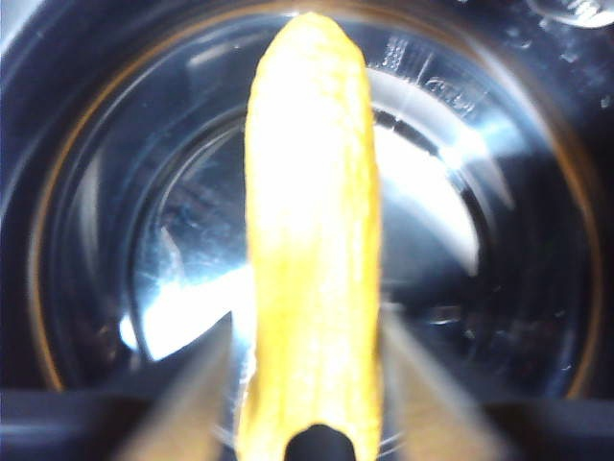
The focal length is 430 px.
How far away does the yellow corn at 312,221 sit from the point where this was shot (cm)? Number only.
10.5

